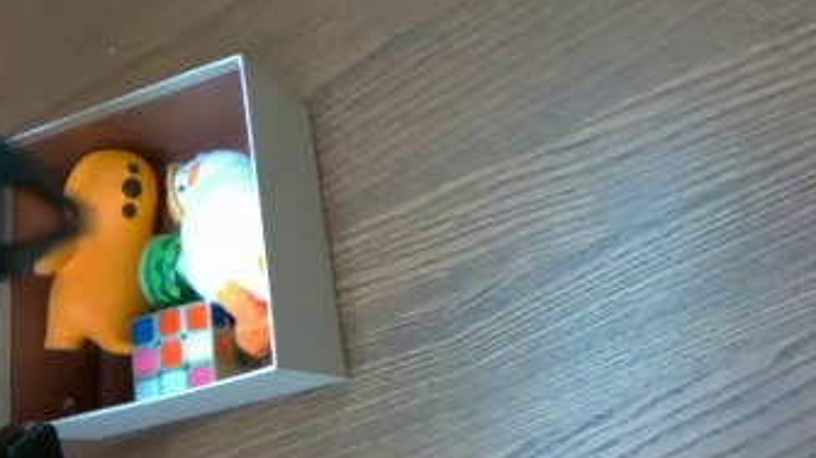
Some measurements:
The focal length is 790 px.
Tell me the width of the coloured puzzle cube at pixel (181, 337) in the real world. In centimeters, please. The width across the coloured puzzle cube at pixel (181, 337) works out to 6.4 cm.
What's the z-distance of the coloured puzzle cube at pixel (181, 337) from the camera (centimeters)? Measured from the camera, the coloured puzzle cube at pixel (181, 337) is 47.3 cm away.
